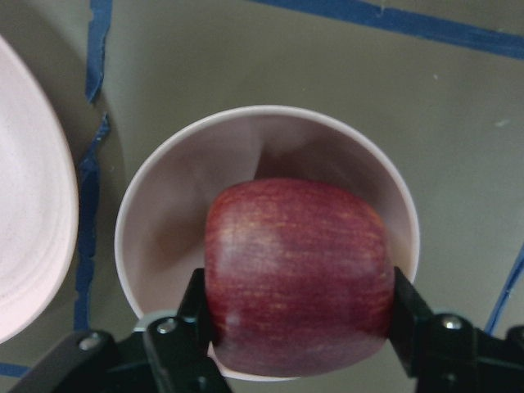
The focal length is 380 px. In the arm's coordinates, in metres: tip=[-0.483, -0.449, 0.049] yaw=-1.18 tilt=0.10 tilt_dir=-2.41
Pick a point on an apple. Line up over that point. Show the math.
Apple: pixel (300, 282)
Spot straight below the gripper: (296, 288)
Error right in the picture ~ 0.000 m
Error up in the picture ~ 0.021 m
Picture right, in the arm's axes = (cos(yaw), sin(yaw)) = (cos(-1.18), sin(-1.18)) = (0.381, -0.925)
Picture up, in the arm's axes = (-sin(yaw), cos(yaw)) = (0.925, 0.381)
Move = error right * picture right + error up * picture up = 0.000 * (0.381, -0.925) + 0.021 * (0.925, 0.381) = (0.019, 0.008) m
New position = tip + move = (-0.483, -0.449) + (0.019, 0.008) = (-0.464, -0.441) m
Length of the move = sqrt(0.019**2 + 0.008**2) = 0.021 m
Lined up before the move (within 0.02 m)? 0.021 >= 0.02, so no
